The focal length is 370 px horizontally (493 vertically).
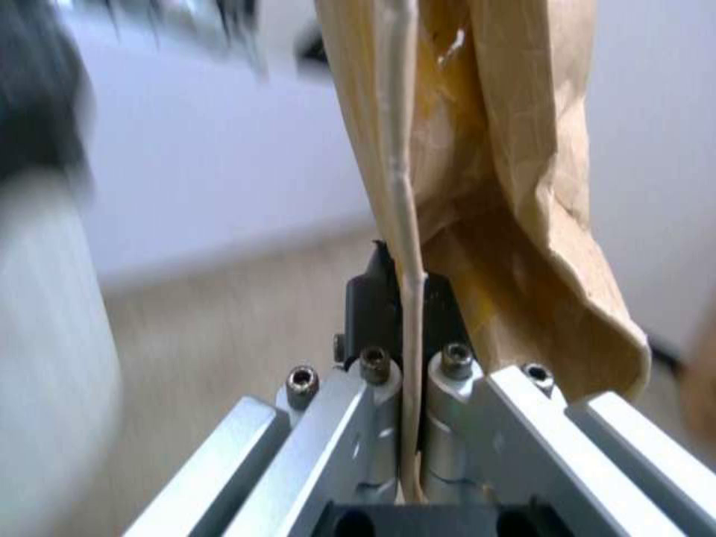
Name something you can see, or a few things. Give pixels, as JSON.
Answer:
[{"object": "cardboard scrap", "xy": [478, 148]}]

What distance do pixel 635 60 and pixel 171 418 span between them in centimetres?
145.8

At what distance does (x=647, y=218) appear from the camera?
115.0 cm

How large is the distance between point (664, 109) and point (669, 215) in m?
0.242

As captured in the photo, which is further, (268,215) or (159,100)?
(268,215)

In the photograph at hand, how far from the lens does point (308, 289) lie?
1.106 m

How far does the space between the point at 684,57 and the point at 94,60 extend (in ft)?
4.873

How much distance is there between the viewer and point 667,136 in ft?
3.606

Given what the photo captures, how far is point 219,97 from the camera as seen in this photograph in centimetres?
82.6

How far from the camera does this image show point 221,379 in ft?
2.495

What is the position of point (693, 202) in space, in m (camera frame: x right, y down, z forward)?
(1.002, -0.146, 1.081)

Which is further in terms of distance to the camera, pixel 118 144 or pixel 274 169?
pixel 274 169

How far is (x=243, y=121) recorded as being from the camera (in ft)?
2.921

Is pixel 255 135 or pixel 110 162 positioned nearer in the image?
pixel 110 162

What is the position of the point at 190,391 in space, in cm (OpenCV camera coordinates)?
(-33.1, 18.4, 71.6)

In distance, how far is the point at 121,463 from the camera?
56.7 centimetres

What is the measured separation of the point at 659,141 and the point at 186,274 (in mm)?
1400

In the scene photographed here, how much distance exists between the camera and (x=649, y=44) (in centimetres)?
109.7
